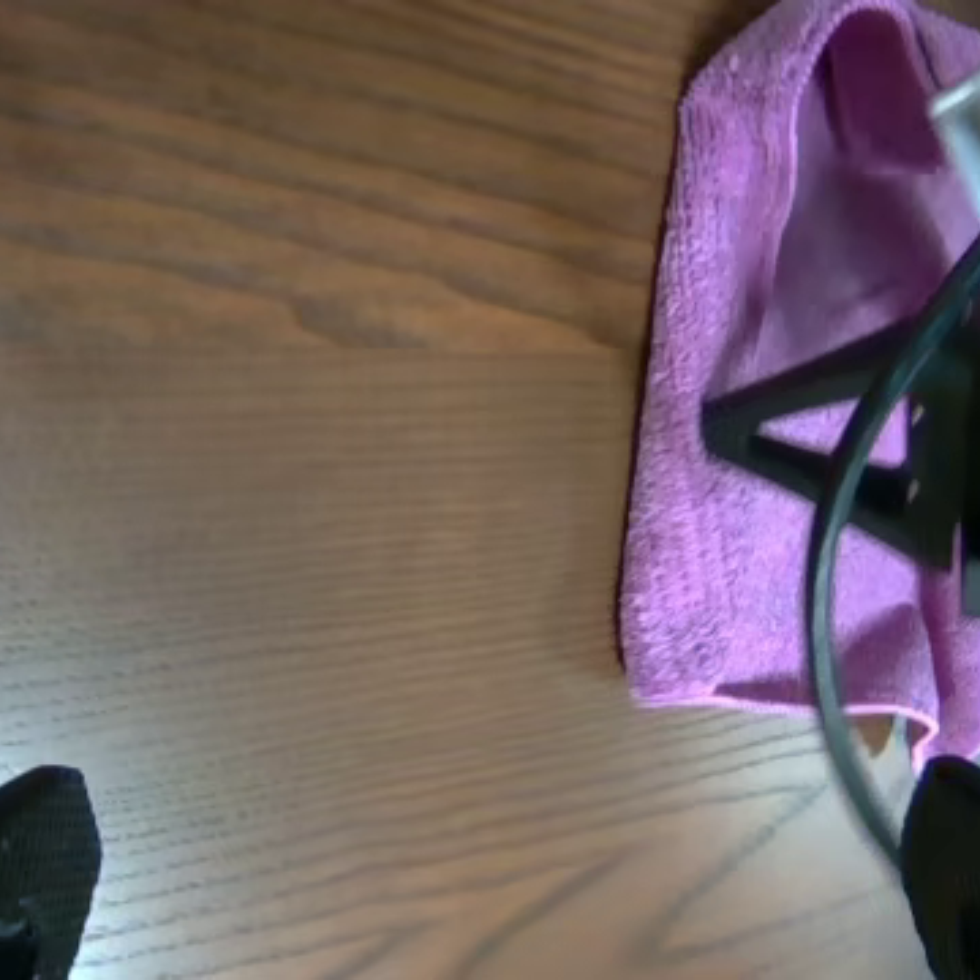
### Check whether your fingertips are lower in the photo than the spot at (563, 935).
no

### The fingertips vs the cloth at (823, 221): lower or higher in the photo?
lower

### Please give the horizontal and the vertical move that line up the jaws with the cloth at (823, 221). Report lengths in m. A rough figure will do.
0.12 to the right and 0.02 up

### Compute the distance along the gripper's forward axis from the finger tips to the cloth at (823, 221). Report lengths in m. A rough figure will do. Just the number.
0.25

